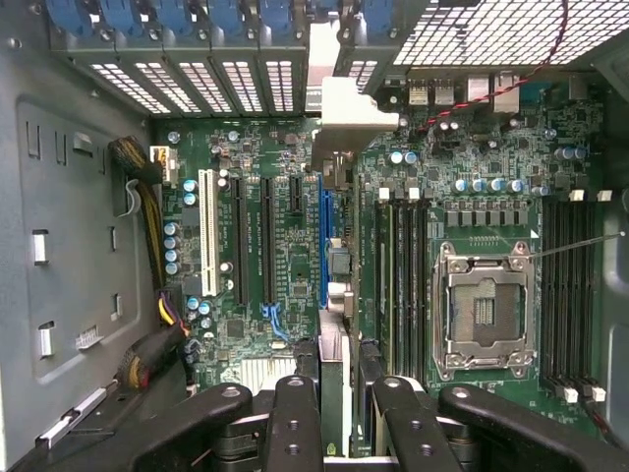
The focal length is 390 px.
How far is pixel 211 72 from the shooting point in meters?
0.190

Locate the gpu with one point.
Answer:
[334,324]

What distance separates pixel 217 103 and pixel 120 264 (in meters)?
0.114

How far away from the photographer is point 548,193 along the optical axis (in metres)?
0.280

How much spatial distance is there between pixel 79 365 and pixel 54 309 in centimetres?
3.4

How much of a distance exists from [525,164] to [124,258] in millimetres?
280

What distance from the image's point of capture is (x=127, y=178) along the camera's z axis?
230mm

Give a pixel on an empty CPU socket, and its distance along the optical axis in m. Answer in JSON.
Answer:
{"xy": [484, 310], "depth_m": 0.282}

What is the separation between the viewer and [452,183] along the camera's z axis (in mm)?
275

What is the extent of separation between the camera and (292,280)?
10.94 inches

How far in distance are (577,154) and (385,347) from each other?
7.68 inches

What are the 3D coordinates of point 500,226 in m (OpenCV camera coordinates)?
(0.137, -0.010, 0.281)

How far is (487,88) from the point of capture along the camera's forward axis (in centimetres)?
25.0

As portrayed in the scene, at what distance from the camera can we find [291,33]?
0.164 meters

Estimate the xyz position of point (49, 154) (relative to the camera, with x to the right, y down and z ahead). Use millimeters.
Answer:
(-112, -37, 163)

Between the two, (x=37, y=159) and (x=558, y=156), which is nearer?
(x=37, y=159)

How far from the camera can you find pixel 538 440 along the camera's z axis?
82mm

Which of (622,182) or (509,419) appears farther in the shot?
(622,182)

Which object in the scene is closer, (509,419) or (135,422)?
(509,419)
